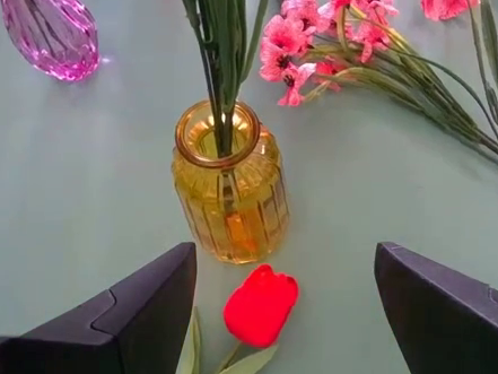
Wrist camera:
### If I poke the left side of the yellow vase at pixel x=230, y=187, as seen in the image, does it move closer to the pink vase at pixel x=50, y=23?
no

### If this picture were rotated 180 degrees, would the yellow vase at pixel x=230, y=187 end up to the right or left of the pink vase at pixel x=50, y=23?
left

### If the picture were flipped upside down, would the yellow vase at pixel x=230, y=187 be below the pink vase at pixel x=50, y=23?
no

